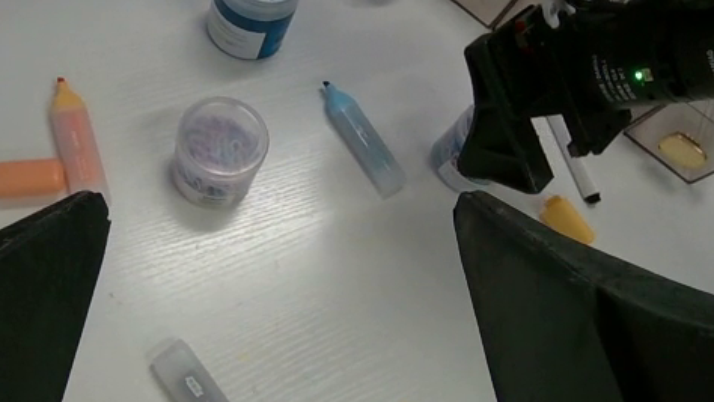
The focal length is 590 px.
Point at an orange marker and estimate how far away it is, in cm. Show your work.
Location: (73, 128)
Edge pixels: (58, 147), (94, 138)
Size in pixels = sqrt((94 - 58)^2 + (147 - 138)^2) = 37 px
True size: about 2.4 cm
Depth = focal length * true size / size in pixels = 590 * 2.4 / 37 = 38.3 cm
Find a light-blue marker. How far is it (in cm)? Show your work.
Location: (344, 110)
Edge pixels: (323, 82), (397, 191)
Size in pixels = sqrt((397 - 323)^2 + (191 - 82)^2) = 132 px
True size: about 10.4 cm
Depth = focal length * true size / size in pixels = 590 * 10.4 / 132 = 46.5 cm
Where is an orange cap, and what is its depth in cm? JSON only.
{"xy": [21, 178], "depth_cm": 36.1}
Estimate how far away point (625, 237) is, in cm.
49.6
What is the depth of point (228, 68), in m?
0.46
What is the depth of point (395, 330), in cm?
40.1
